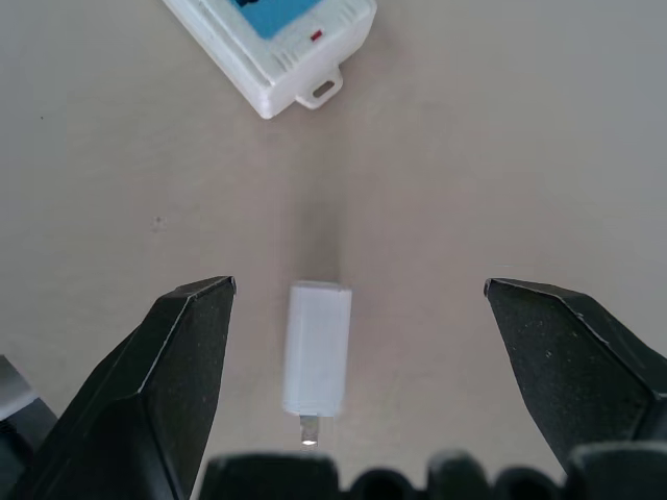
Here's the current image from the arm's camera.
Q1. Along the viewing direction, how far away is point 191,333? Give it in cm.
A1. 7.3

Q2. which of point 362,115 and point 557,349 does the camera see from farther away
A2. point 362,115

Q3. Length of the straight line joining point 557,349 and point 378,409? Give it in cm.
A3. 11.5

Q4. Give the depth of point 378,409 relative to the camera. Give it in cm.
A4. 17.6

